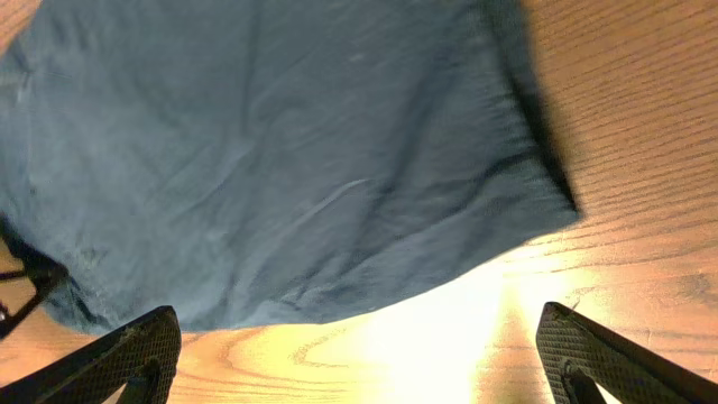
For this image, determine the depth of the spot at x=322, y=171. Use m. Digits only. 0.252
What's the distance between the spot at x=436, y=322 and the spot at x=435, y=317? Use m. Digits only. 0.006
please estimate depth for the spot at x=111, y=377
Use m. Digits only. 0.072
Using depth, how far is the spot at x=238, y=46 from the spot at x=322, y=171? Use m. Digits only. 0.095
